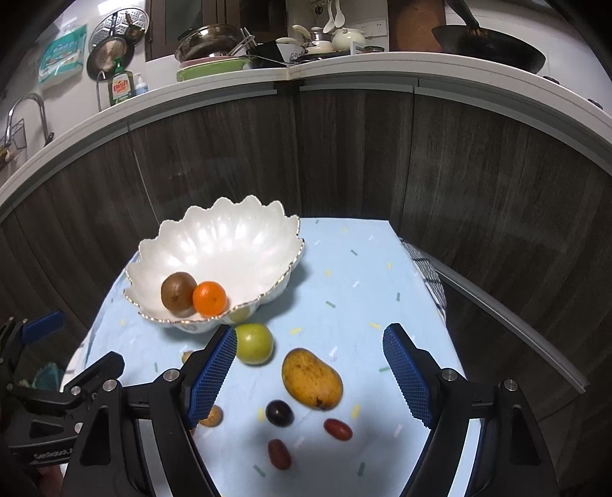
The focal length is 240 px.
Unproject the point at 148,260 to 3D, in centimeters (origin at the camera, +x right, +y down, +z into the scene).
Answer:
(-27.1, -0.4, 33.1)

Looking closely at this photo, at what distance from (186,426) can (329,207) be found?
63.7cm

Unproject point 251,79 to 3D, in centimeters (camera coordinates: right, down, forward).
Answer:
(-14.3, -45.4, 43.9)

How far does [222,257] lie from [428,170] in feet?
1.293

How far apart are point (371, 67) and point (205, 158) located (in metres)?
0.436

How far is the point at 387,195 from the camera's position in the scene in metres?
0.464

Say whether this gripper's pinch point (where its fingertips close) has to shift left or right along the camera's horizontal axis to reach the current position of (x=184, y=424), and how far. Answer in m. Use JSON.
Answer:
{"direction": "left", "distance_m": 0.039}

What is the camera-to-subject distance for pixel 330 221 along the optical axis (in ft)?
1.530

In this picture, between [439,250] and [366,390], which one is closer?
[366,390]

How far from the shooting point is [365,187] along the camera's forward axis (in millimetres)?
506

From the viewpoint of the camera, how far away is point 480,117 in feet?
0.746

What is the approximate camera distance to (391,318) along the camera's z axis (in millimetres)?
282

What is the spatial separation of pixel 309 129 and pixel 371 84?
0.245 metres

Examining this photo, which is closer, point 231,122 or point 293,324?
point 293,324

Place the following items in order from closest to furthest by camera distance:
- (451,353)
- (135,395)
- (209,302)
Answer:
1. (135,395)
2. (451,353)
3. (209,302)

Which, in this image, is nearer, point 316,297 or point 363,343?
point 363,343

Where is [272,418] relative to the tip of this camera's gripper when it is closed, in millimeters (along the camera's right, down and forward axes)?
(-36, 109, 56)

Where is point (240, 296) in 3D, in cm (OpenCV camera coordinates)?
(-9.8, 4.6, 32.3)

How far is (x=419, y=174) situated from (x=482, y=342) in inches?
14.73

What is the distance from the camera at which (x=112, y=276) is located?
1.586 ft

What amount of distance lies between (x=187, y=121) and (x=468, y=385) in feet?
2.065

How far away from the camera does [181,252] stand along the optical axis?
0.387 metres

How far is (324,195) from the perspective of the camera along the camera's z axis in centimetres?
64.7

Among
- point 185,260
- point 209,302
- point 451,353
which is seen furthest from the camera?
point 185,260

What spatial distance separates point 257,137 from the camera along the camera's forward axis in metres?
0.562

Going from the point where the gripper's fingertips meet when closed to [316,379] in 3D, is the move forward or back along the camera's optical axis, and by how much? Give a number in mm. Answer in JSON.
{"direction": "forward", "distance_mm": 70}

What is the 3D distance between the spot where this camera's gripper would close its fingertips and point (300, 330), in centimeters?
16.0
